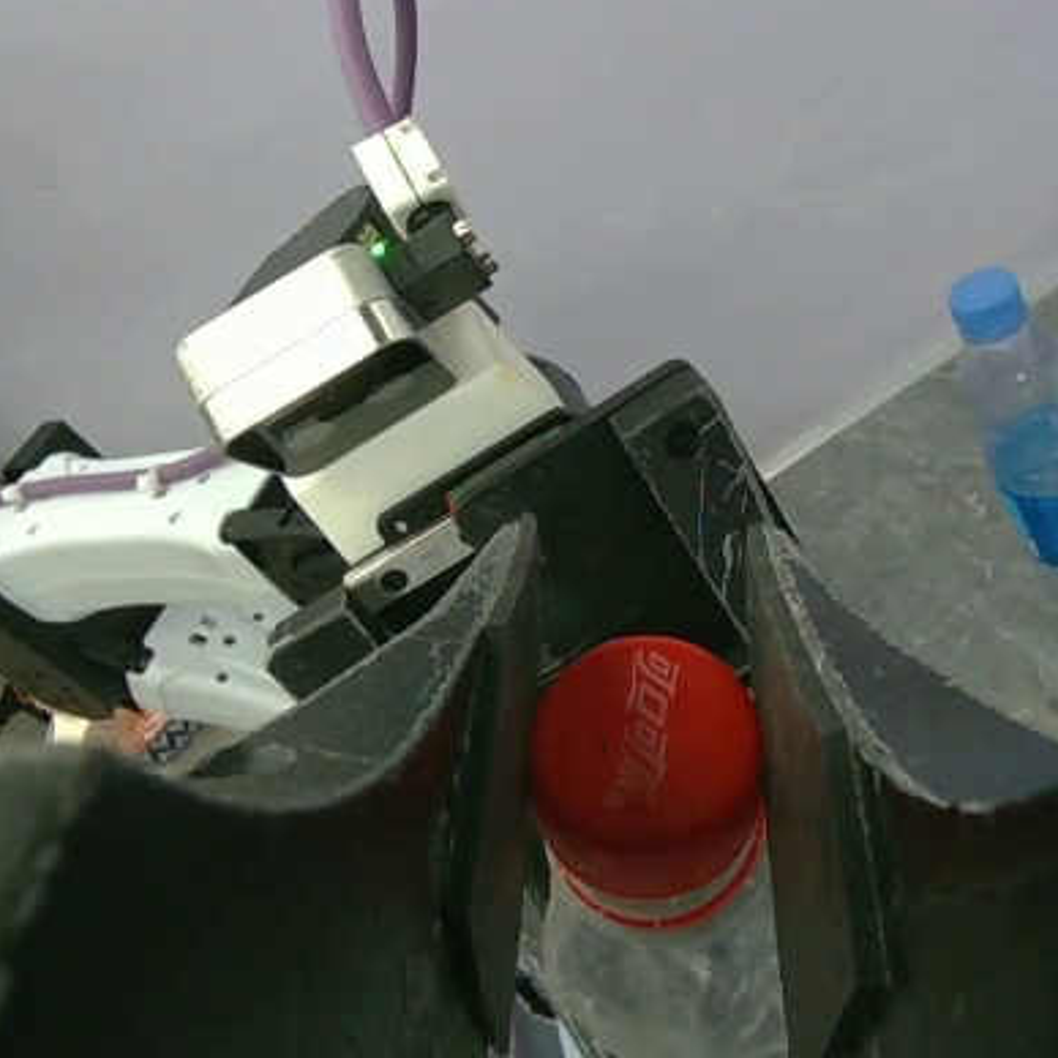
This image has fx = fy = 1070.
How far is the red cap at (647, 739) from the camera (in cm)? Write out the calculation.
Physical span ≈ 2.9 cm
Endpoints: (647, 636), (647, 898)
Span in the image = 898 - 636 = 262 px
Distance = focal length × physical span / span in the image = 1070 × 2.9 / 262 = 11.8 cm
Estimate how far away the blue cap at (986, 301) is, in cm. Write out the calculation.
Physical span ≈ 3.5 cm
Endpoints: (976, 270), (999, 340)
Span in the image = √((999 - 976)² + (340 - 270)²) = 74 px
Distance = focal length × physical span / span in the image = 1070 × 3.5 / 74 = 50.6 cm
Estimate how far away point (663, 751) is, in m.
0.120
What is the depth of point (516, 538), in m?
0.141
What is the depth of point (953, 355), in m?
0.800
